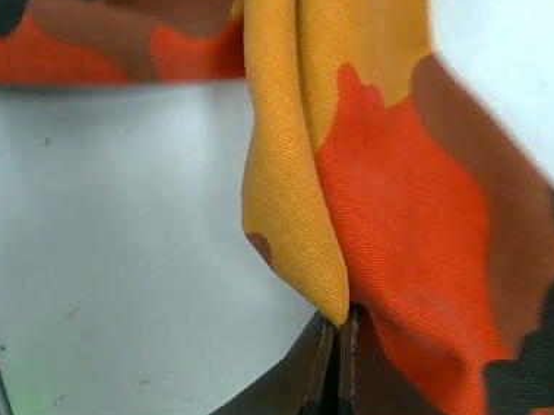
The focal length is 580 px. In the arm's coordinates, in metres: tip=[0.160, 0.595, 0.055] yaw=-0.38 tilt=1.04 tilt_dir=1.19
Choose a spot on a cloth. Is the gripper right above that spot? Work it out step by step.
Cloth: at (392, 202)
Spot straight below the gripper: (347, 324)
Error right in the image ≈ 0.013 m
Error up in the image ≈ 0.031 m
Image right, in the arm's axes = (cos(yaw), sin(yaw)) = (cos(-0.38), sin(-0.38)) = (0.929, -0.371)
Image up, in the arm's axes = (-sin(yaw), cos(yaw)) = (0.371, 0.929)
Move = error right × image right + error up × image up = 0.013 × (0.929, -0.371) + 0.031 × (0.371, 0.929) = (0.024, 0.024) m
Goal = tip + move = (0.160, 0.595) + (0.024, 0.024) = (0.184, 0.619) m
Length of the move = √(0.024² + 0.024²) = 0.034 m
Lined up (within 0.02 m)? 0.034 ≥ 0.02, so no
